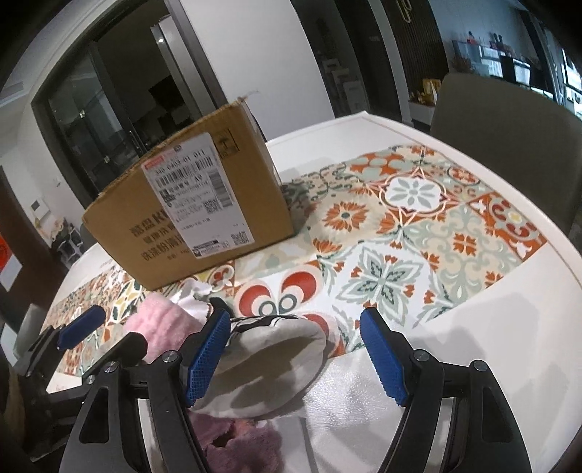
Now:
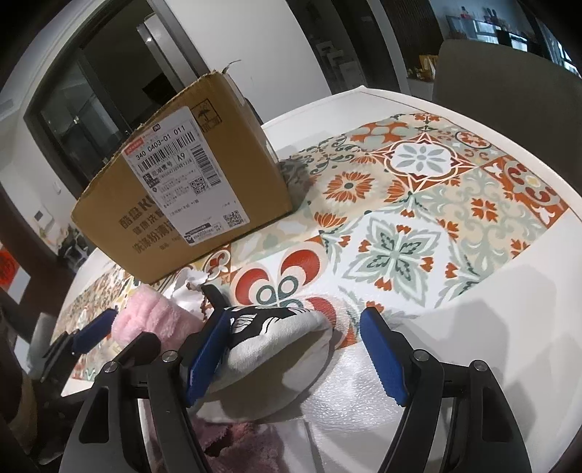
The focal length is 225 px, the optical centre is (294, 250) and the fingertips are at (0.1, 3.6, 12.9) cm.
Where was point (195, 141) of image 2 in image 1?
[213, 165]
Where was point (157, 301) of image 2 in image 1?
[170, 308]
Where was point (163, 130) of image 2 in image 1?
[184, 152]
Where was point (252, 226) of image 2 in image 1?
[256, 246]
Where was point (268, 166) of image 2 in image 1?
[275, 193]
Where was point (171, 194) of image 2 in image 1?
[185, 211]
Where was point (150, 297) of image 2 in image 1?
[163, 303]
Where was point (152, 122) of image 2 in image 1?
[174, 143]
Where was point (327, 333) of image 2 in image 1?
[322, 342]
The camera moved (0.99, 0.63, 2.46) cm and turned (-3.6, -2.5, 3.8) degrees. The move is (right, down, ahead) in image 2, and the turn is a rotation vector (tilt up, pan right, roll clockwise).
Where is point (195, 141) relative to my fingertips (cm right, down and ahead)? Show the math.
Match in image 1: (213, 165)
Lens distortion: too large to triangulate
Depth: about 14.8 cm
Right of the camera: about -7.7 cm
Down from the camera: about -8.5 cm
Offset = (right, down, depth) - fingertips = (-7.7, -8.5, 14.8) - (0.1, 3.6, 12.9) = (-7.8, -12.1, 1.9) cm
Between the fingers? no
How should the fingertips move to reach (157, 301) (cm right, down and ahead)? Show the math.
Match in image 1: (170, 308)
Lens distortion: too large to triangulate
Depth: about 12.0 cm
Right of the camera: about -8.6 cm
Down from the camera: about 3.2 cm
Offset = (right, down, depth) - fingertips = (-8.6, 3.2, 12.0) - (0.1, 3.6, 12.9) = (-8.7, -0.4, -0.9) cm
Between the fingers? no
